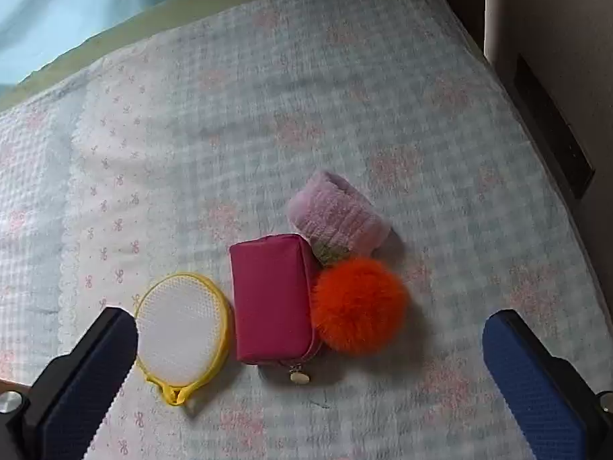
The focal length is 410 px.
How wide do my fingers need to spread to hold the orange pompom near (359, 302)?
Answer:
About 6.8 centimetres
